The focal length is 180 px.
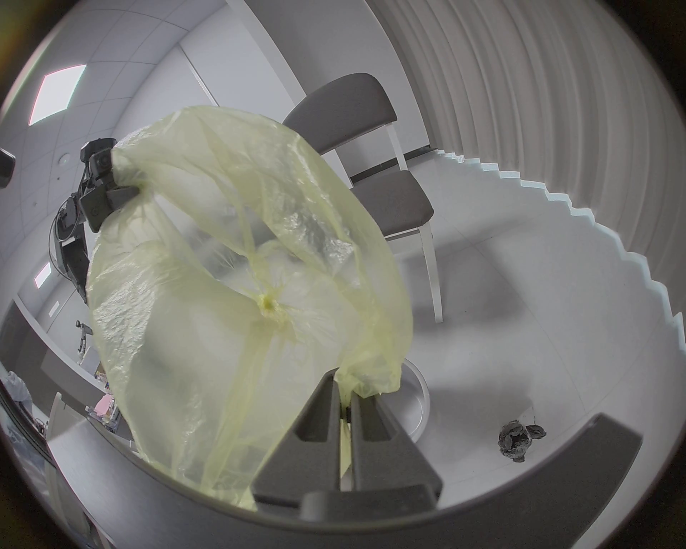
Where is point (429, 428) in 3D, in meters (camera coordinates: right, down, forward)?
(0.244, 0.426, 0.393)

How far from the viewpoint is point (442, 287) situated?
0.689m

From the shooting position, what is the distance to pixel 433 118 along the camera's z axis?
1444mm

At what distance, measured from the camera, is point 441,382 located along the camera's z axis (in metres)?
0.469

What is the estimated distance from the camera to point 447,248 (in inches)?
31.84

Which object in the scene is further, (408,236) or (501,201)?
(501,201)

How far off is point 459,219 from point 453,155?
1212 mm

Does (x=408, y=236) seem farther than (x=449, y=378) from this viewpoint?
No

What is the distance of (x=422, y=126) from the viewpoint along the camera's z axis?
171.4 cm

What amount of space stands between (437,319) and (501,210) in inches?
30.76

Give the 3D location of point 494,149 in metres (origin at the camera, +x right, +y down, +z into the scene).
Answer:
(1.149, -0.952, 0.973)

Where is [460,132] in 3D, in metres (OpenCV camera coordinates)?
(1.026, -1.233, 1.179)

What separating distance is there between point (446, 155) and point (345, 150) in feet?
3.786

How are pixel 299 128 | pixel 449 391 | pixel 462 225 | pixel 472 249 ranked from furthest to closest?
pixel 462 225, pixel 472 249, pixel 299 128, pixel 449 391

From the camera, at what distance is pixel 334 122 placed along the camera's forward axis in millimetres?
499

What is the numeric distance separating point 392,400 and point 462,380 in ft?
0.721

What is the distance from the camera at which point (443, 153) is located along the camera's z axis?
5.496 feet

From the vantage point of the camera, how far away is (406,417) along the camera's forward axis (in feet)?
1.443

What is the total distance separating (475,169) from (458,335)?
58.24 inches

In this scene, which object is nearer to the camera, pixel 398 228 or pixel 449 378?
pixel 398 228

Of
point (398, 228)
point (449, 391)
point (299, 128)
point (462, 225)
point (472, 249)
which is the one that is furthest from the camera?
point (462, 225)

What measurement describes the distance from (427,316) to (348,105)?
0.769 meters

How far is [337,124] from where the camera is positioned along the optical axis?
50.2cm
